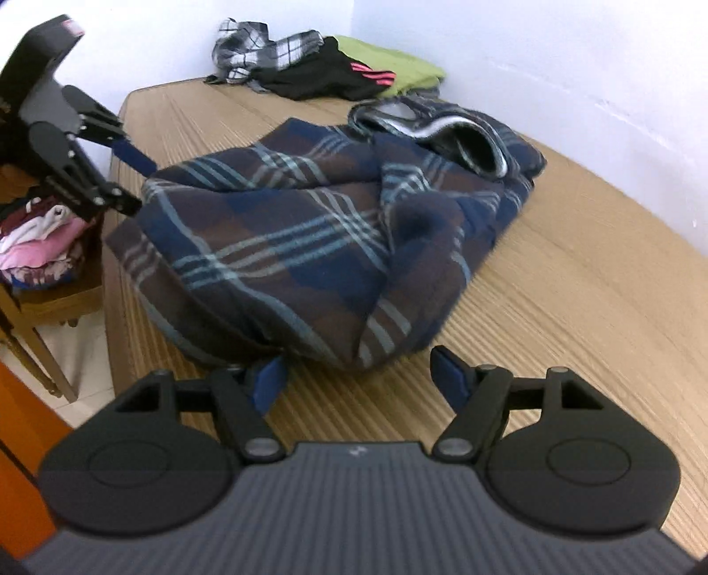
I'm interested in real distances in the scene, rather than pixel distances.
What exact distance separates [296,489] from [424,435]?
0.132 metres

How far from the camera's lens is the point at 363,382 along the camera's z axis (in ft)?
0.613

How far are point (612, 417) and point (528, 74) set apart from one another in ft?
2.964

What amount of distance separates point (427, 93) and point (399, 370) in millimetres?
914

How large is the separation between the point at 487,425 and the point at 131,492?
0.076 meters

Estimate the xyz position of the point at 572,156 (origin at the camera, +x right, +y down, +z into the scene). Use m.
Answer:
(0.519, -0.357, 0.631)

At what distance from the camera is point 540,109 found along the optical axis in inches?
25.30

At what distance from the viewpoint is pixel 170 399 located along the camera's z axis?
7.5 centimetres

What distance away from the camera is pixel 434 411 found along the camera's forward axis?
0.577 feet

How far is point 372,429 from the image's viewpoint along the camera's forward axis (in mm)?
167

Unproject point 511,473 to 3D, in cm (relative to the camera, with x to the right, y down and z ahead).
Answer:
(2.8, 3.2, 5.0)

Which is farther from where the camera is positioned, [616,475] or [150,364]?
[150,364]

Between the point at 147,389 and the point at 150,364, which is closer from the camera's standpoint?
the point at 147,389

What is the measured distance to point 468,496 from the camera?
47 millimetres

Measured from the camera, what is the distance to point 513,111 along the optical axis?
70.2cm

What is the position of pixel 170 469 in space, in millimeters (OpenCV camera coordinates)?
(-37, 32, 49)

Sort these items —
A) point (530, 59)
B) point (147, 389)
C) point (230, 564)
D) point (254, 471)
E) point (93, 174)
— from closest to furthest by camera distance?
point (230, 564) < point (254, 471) < point (147, 389) < point (93, 174) < point (530, 59)

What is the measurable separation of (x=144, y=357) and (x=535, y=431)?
0.212 m

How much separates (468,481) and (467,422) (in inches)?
0.79

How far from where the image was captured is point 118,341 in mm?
179

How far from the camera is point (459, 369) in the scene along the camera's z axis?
0.108 m

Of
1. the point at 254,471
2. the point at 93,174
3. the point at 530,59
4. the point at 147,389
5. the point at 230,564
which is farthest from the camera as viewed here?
the point at 530,59

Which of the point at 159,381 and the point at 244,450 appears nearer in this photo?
the point at 244,450
